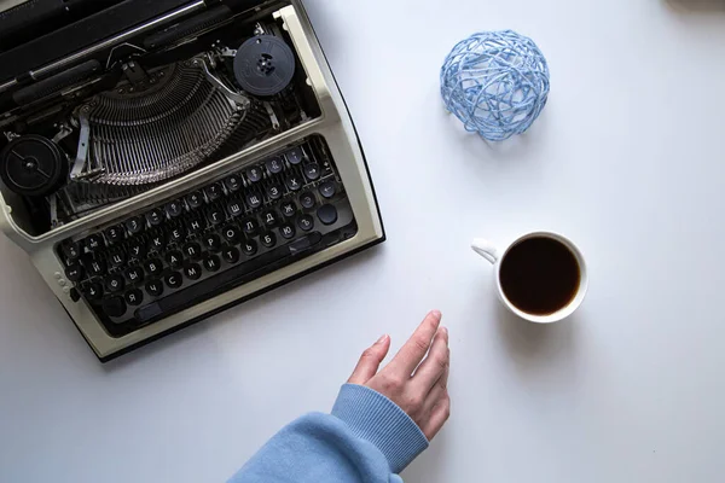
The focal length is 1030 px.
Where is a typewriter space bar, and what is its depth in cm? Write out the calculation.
Location: (227, 278)
Edge pixels: (138, 319), (322, 237)
Size in pixels = sqrt((322 - 138)^2 + (319 - 237)^2) = 201 px
Actual size: about 18.1 cm
Distance from the camera = focal length * actual size / size in pixels = 1030 * 18.1 / 201 = 92.8 cm
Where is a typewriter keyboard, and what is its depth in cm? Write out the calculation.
Location: (212, 238)
Edge pixels: (74, 294), (342, 185)
Size in pixels = sqrt((342 - 74)^2 + (294 - 185)^2) = 289 px
Actual size: about 25.7 cm
Distance from the camera = focal length * actual size / size in pixels = 1030 * 25.7 / 289 = 91.6 cm
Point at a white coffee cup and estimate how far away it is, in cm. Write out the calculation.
Location: (500, 259)
Edge pixels: (473, 243), (583, 300)
Size in pixels = sqrt((583 - 473)^2 + (300 - 243)^2) = 124 px
Actual size: about 10.6 cm
Distance from the camera = focal length * actual size / size in pixels = 1030 * 10.6 / 124 = 88.0 cm
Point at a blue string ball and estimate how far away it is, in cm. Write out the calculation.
Location: (496, 83)
Edge pixels: (492, 31), (499, 140)
Size in pixels = sqrt((499 - 492)^2 + (140 - 31)^2) = 109 px
Actual size: about 9.8 cm
Distance from the camera = focal length * actual size / size in pixels = 1030 * 9.8 / 109 = 92.6 cm
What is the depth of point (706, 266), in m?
0.930
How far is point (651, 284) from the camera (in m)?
0.930
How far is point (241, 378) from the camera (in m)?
0.947
